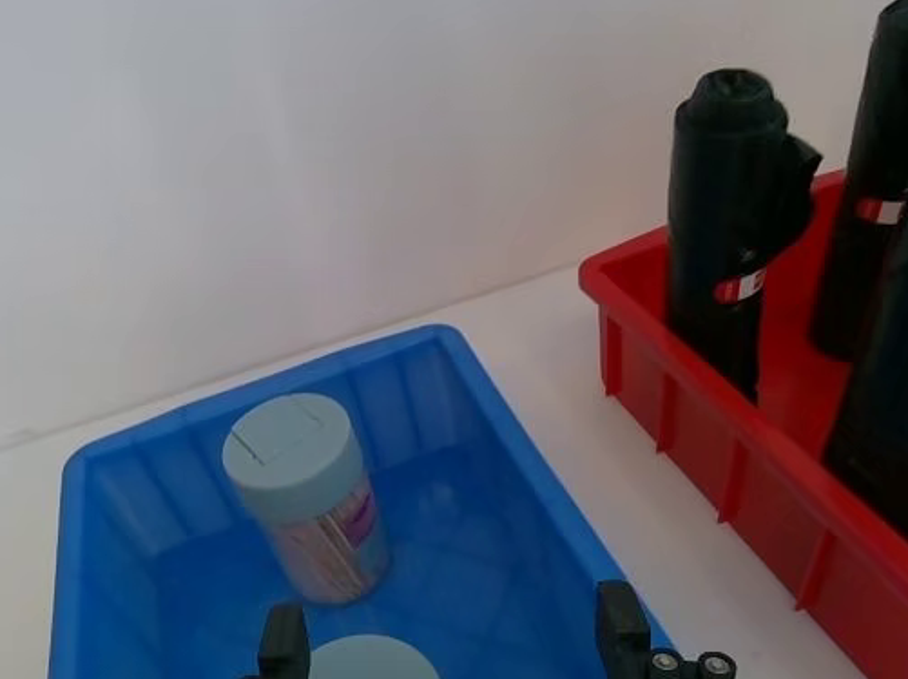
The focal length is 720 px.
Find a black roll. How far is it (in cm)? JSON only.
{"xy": [742, 172], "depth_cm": 23.7}
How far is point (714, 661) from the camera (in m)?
0.146
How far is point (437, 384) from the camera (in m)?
0.331
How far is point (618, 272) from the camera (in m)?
0.339
